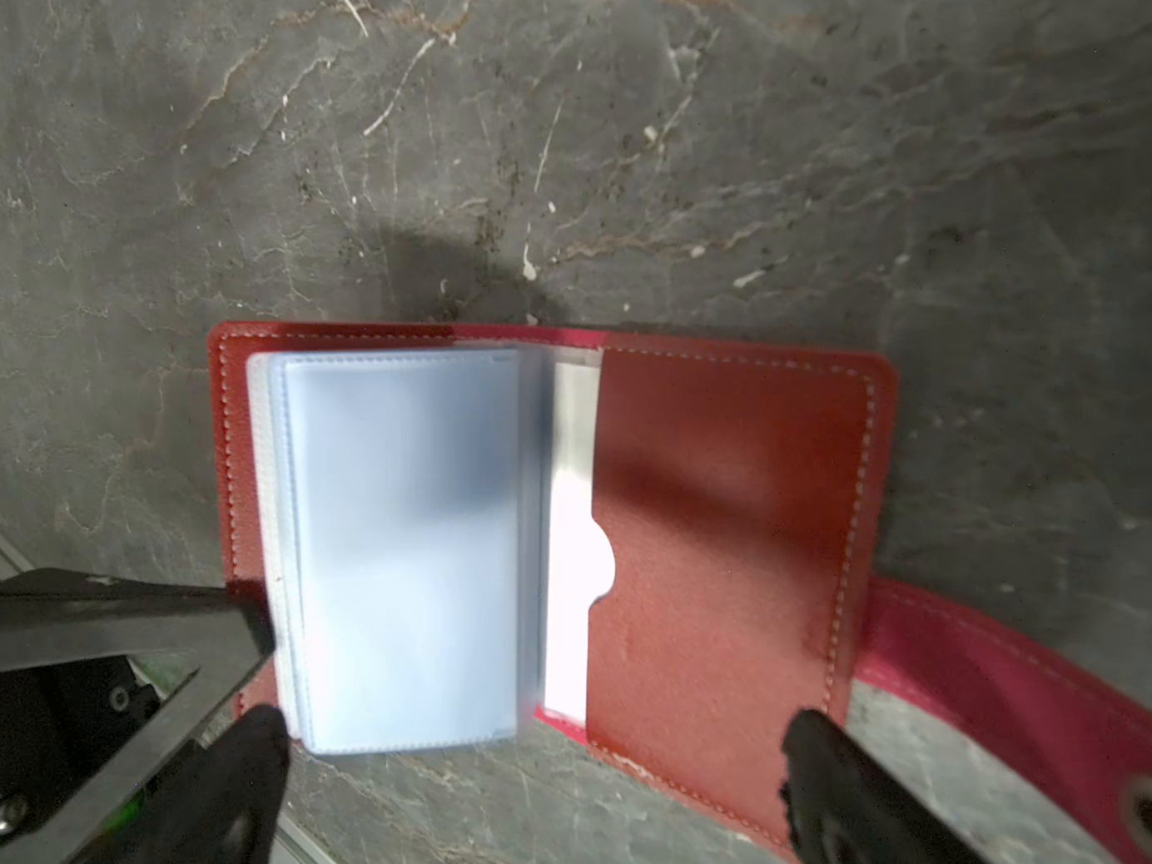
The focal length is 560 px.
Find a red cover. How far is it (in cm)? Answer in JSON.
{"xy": [742, 436], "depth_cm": 11.4}
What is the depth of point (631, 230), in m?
0.125
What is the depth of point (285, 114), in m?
0.177
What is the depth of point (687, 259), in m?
0.120
